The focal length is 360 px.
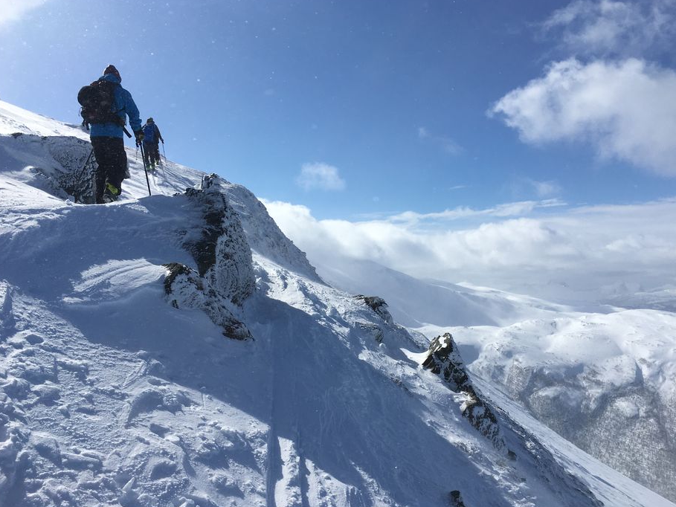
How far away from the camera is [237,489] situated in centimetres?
526

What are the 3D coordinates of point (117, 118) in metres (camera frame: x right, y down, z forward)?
(-7.49, -4.59, 12.43)

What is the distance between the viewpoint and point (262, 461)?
6005 mm

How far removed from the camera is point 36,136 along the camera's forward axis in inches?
648

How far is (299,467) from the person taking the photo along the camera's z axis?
6360mm

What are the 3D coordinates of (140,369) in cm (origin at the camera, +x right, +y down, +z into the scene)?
(-348, 206, 647)

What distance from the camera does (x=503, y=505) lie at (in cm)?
872

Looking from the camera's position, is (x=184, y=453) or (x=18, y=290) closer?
(x=184, y=453)

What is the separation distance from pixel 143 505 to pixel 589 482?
1023 inches

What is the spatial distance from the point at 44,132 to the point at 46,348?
2937 centimetres

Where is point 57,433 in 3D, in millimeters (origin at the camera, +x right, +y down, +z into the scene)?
(-3607, 2323, 4734)

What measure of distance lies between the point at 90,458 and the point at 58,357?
6.64 feet

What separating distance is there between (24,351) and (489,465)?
418 inches

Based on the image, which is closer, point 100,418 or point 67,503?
point 67,503

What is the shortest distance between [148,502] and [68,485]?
91 centimetres

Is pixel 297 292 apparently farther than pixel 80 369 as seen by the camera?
Yes

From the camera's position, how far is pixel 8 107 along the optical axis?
4049cm

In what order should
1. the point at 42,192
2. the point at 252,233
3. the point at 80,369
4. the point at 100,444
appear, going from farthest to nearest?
the point at 252,233
the point at 42,192
the point at 80,369
the point at 100,444

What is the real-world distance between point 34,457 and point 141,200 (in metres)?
9.49

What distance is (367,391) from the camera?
32.6ft

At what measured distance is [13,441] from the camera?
170 inches

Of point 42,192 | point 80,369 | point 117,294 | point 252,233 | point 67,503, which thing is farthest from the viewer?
point 252,233

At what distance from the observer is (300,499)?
5.68 metres
